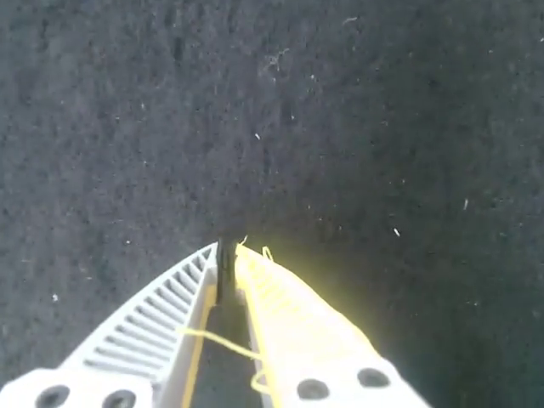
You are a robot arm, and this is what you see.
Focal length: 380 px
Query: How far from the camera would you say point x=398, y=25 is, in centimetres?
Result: 14.6 cm
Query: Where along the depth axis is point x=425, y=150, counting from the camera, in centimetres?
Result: 14.3 cm
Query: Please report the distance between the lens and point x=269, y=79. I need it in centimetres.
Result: 14.3 cm
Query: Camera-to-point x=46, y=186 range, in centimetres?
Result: 13.8 cm
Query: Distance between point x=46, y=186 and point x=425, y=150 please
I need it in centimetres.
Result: 13.9 cm
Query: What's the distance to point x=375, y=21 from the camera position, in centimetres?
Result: 14.6 cm
